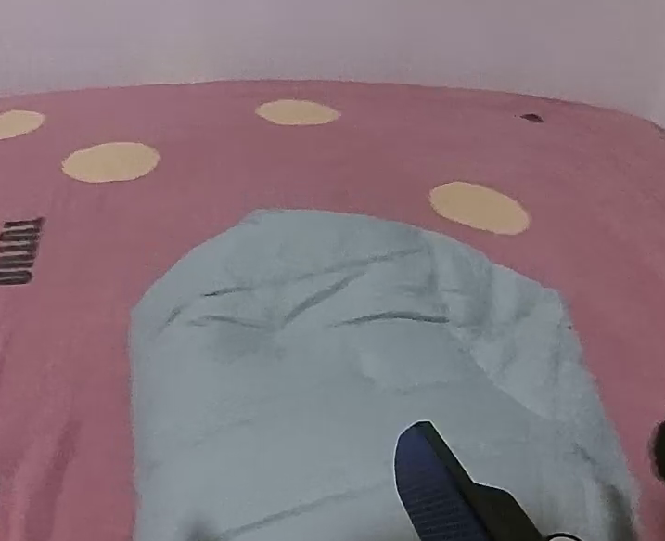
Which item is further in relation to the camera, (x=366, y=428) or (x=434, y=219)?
(x=434, y=219)

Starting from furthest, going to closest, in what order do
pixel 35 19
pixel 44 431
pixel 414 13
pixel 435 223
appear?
pixel 414 13, pixel 35 19, pixel 435 223, pixel 44 431

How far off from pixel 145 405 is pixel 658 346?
1.306 ft

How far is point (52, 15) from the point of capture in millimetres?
718

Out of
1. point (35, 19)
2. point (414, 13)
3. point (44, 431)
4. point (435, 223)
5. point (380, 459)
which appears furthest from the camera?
point (414, 13)

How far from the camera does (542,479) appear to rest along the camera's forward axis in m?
0.207

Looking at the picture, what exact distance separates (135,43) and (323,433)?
737 millimetres

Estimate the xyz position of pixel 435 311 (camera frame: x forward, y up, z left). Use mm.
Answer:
(302, -21, -55)

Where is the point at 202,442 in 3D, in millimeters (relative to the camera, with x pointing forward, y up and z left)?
(229, -73, 53)

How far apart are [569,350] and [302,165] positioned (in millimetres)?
376

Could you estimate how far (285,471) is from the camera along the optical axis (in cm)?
21.1

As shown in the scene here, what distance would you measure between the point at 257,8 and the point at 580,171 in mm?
505

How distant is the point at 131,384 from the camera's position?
30.0cm

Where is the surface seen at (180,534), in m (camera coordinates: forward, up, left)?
(0.197, -0.101, 0.054)

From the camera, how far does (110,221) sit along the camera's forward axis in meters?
0.484

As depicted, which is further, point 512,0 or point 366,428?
point 512,0

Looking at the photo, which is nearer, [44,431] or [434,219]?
[44,431]

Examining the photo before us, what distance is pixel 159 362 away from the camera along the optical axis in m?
0.280

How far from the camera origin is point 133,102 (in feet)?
2.425

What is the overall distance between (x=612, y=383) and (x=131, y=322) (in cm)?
34.0

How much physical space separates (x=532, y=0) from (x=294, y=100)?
456mm

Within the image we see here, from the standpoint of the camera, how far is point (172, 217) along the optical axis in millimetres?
496

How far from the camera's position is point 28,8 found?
0.702 meters
